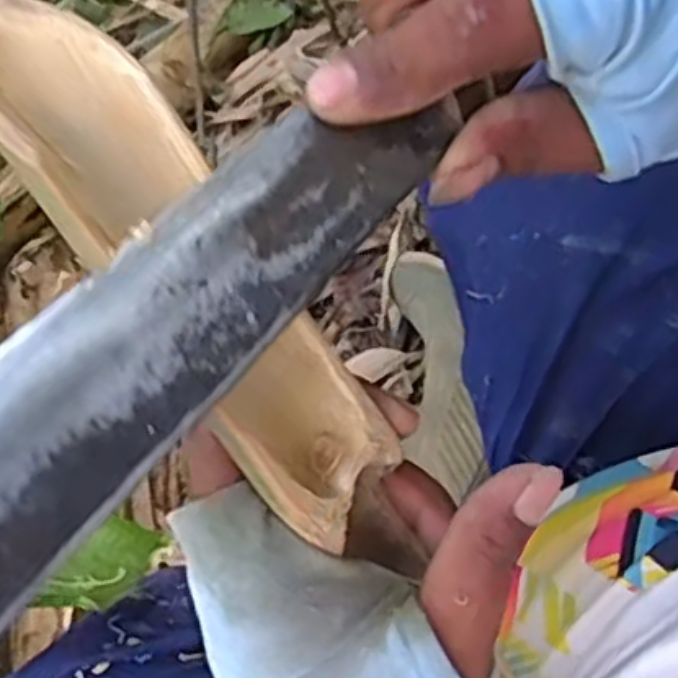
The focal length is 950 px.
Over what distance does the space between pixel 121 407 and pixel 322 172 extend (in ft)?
0.248

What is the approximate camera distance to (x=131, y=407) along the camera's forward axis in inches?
7.59

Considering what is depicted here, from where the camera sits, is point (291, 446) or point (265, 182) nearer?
point (265, 182)

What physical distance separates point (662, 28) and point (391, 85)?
0.210ft

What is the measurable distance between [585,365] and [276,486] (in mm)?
272

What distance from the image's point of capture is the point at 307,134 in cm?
23.0

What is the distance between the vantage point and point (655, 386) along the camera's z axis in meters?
0.458

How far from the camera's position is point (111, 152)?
8.75 inches

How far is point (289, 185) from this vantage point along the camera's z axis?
22.4 centimetres

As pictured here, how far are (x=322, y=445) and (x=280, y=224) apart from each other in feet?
0.226

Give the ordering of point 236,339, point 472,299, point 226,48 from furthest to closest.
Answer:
point 226,48
point 472,299
point 236,339

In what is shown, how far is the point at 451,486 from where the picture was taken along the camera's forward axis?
26.26 inches

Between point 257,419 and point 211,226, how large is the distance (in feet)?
0.194

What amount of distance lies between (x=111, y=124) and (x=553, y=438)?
0.333 metres

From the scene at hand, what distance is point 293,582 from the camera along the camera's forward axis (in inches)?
9.37

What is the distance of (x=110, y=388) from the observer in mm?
193

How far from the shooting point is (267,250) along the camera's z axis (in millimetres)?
215

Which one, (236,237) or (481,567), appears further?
(481,567)

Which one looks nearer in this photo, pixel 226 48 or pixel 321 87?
pixel 321 87

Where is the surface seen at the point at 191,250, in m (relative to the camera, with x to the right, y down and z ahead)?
(-0.032, -0.019, 0.210)

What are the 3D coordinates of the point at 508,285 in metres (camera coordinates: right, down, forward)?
(0.088, -0.028, 0.489)

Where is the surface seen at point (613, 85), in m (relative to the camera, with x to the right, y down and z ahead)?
(0.067, -0.062, 0.232)

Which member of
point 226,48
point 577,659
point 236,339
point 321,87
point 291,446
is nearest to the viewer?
point 236,339
